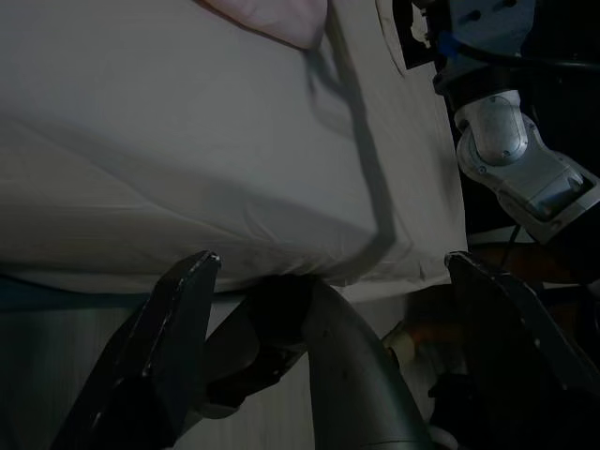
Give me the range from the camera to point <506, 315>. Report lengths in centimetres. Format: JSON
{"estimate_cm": 7.8}

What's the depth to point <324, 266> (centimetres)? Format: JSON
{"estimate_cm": 30.6}

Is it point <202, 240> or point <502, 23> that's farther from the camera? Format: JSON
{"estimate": "point <502, 23>"}

